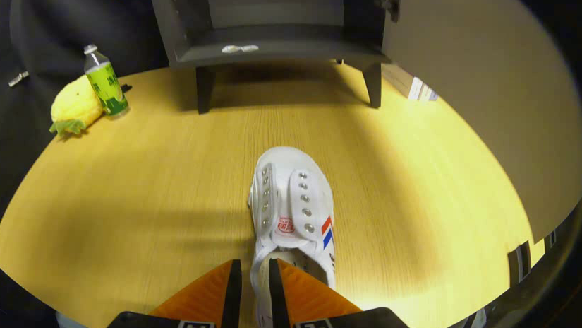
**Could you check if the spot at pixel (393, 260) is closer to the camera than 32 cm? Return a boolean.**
True

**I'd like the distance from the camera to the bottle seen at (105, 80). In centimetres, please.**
31.0 cm

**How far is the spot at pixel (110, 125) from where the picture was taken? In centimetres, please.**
36.3 cm

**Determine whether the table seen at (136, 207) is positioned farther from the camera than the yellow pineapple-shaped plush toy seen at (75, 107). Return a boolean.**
False

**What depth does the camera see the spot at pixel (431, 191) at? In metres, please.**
0.270 m

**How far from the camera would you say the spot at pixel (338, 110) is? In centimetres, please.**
38.1 cm

